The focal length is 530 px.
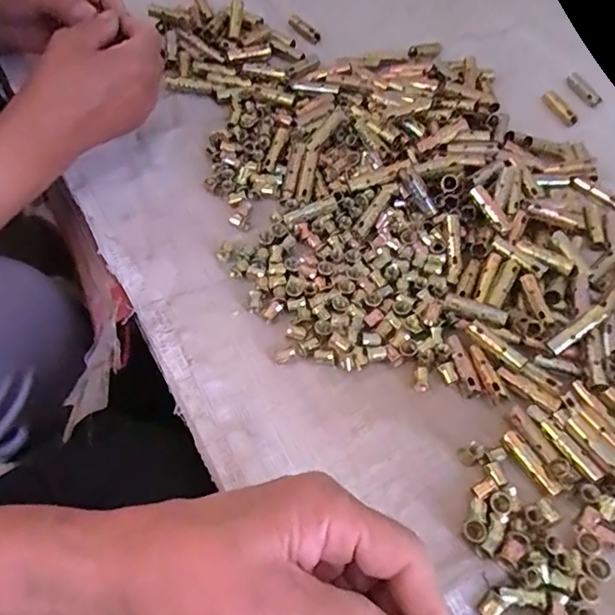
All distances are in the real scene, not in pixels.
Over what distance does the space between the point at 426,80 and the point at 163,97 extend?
0.786 feet

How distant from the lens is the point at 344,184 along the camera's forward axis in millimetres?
410

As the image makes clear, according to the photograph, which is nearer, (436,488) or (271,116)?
(436,488)

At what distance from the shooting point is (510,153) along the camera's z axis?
0.428 meters

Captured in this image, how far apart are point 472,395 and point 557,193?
0.207 metres

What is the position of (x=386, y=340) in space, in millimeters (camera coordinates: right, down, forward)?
(52, 22, 346)

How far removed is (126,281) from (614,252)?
0.354m

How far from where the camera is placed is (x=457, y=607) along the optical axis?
26.6 cm

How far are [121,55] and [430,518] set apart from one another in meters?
0.364

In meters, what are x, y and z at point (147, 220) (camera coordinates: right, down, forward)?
(-0.120, -0.065, 0.399)

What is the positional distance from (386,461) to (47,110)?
1.030ft

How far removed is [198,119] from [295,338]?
236 millimetres

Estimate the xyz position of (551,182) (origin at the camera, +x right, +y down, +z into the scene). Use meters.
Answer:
(0.201, -0.103, 0.436)

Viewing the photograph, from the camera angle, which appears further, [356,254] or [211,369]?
[356,254]

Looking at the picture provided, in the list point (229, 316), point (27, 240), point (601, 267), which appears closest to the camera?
point (229, 316)

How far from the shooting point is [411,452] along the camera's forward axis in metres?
0.312

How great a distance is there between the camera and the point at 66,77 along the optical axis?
356 millimetres

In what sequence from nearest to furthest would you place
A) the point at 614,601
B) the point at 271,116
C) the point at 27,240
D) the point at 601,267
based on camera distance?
the point at 614,601 → the point at 601,267 → the point at 271,116 → the point at 27,240

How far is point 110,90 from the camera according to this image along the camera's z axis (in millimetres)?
360

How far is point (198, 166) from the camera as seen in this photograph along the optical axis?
429mm

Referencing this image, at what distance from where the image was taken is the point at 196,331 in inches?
13.50

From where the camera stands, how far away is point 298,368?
33.8 cm

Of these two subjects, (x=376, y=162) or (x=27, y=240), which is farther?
(x=27, y=240)
